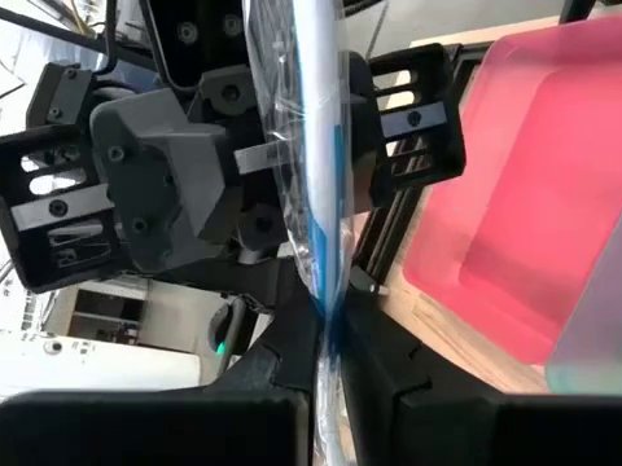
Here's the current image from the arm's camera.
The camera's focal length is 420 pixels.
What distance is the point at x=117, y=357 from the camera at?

Looks like 3720 mm.

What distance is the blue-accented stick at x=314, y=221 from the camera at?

Looks like 95 mm.

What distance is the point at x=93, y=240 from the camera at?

Looks like 160 mm.

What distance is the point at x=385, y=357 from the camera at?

Looks like 70 mm.

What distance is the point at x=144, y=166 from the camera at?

Looks like 138 mm.

